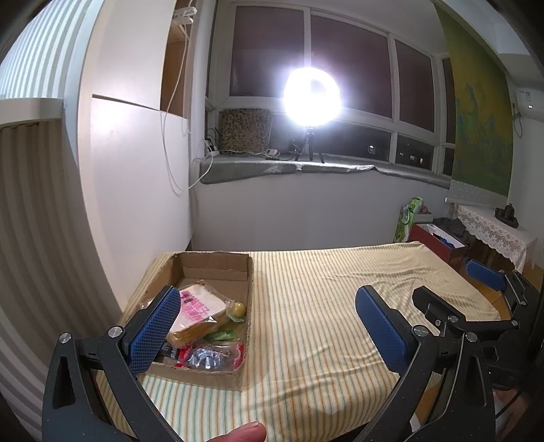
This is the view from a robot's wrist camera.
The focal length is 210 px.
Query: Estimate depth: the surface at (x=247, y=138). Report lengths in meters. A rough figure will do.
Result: Its depth is about 1.41 meters.
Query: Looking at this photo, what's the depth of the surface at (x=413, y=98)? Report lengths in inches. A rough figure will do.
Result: Around 55 inches.
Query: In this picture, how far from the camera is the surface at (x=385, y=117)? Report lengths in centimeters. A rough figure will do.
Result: I'd estimate 148 centimeters.
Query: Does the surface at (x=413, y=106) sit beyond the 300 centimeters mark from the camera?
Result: no
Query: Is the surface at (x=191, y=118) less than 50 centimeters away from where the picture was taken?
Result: no
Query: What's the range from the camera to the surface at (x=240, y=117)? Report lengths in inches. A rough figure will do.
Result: Looks like 54 inches.
